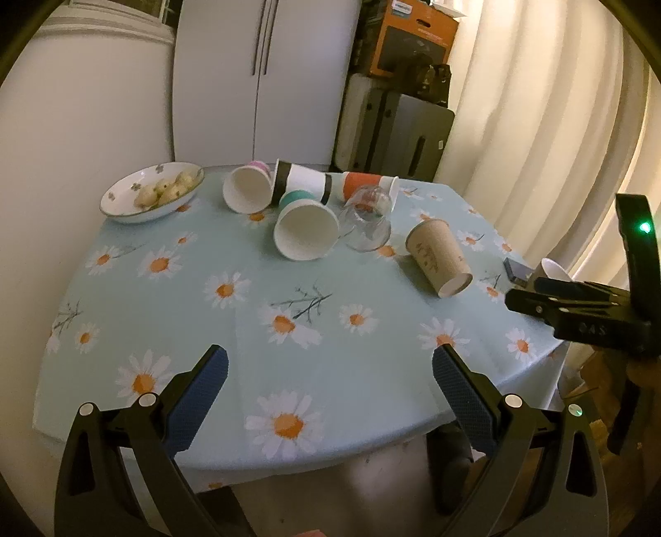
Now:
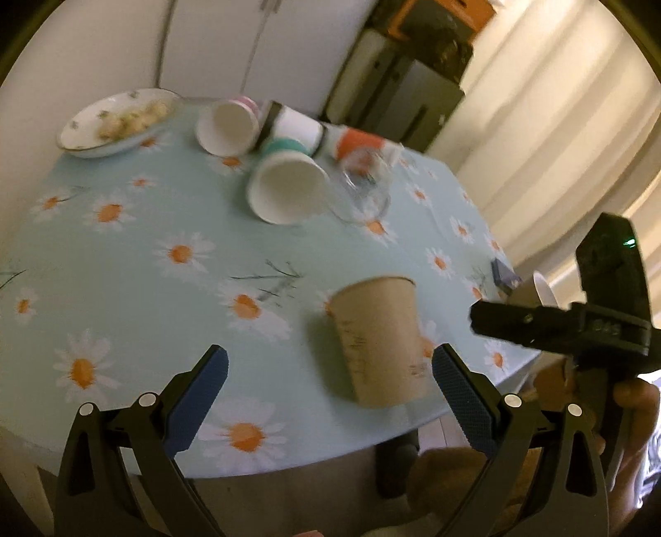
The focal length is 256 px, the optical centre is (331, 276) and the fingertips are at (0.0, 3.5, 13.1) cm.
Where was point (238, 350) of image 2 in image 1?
[278, 357]
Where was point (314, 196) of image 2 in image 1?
[328, 233]
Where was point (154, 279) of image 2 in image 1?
[205, 310]
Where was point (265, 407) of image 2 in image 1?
[303, 399]
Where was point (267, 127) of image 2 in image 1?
[281, 183]
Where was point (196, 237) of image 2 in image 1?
[236, 277]
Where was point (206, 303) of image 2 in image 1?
[249, 325]
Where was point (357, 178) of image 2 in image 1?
[363, 213]
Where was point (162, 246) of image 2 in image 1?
[209, 286]
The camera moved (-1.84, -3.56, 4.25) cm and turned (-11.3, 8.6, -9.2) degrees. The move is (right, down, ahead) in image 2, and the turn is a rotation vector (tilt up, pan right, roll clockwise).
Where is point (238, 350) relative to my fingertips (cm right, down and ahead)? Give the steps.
Same point in image 1: (278, 357)
Lens distortion: small
Without the rotation = (278, 357) rotated by (11.3, -8.6, 9.2) degrees = (231, 294)
Shift in y = 294 - 350 = -56 px
Pixels from centre = 294 - 276 = 18 px
Depth = (focal length * move down - pixels from centre * move ahead) / shift = (256 * (-3.56) - 18 * 4.25) / (-56) = (-911.36 - 76.5) / (-56) = -987.86 / (-56) = 17.6 cm
Right of the camera: about -6.9 cm
Down from the camera: about 5.5 cm
Offset = (right, down, depth) - fingertips = (-6.9, 5.5, 17.6) - (0.0, 3.5, 13.1) = (-6.9, 2.0, 4.5) cm
Between the fingers? no
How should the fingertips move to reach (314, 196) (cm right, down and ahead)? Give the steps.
Same point in image 1: (328, 233)
Lens distortion: too large to triangulate
Depth by eye: about 23.5 cm
Right of the camera: about -1.7 cm
Down from the camera: about -7.6 cm
Offset = (right, down, depth) - fingertips = (-1.7, -7.6, 23.5) - (0.0, 3.5, 13.1) = (-1.7, -11.1, 10.4) cm
Between the fingers? no
